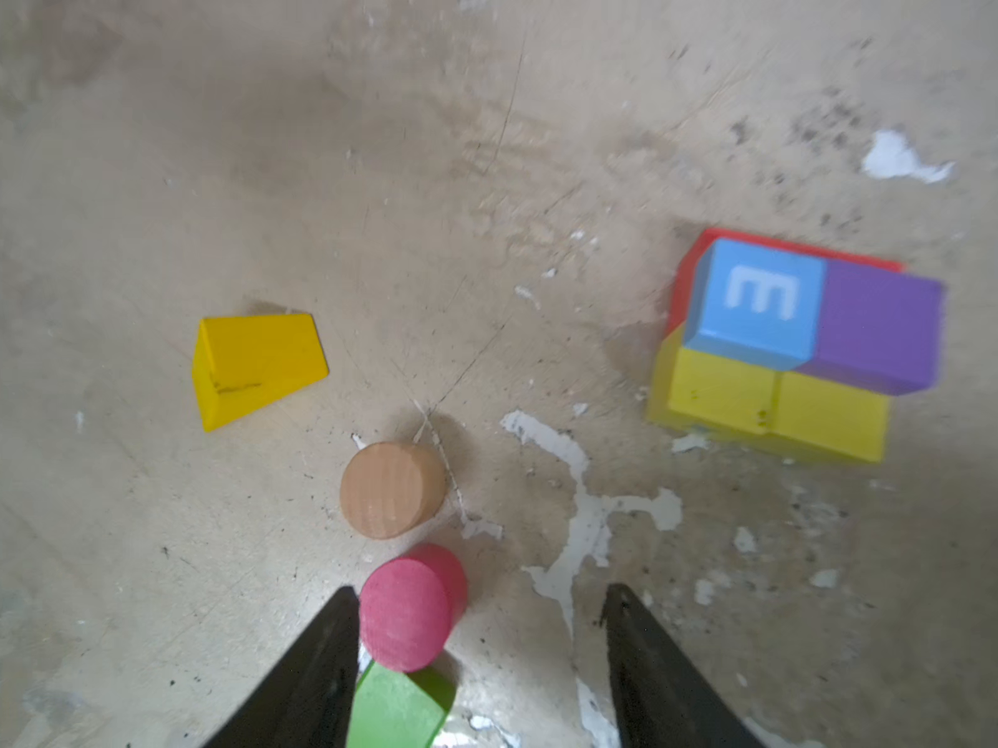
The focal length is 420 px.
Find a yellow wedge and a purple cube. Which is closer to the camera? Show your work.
Yellow wedge: pixel (256, 369), depth ≈ 16.0 cm
Purple cube: pixel (878, 331), depth ≈ 11.5 cm
Depths: 11.5 < 16.0
Closer: purple cube
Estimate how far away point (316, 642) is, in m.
0.075
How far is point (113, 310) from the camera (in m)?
0.198
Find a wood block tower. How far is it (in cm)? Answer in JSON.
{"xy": [791, 343], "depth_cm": 11.7}
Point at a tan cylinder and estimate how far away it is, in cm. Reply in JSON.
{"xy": [392, 488], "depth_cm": 13.7}
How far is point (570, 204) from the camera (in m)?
0.182
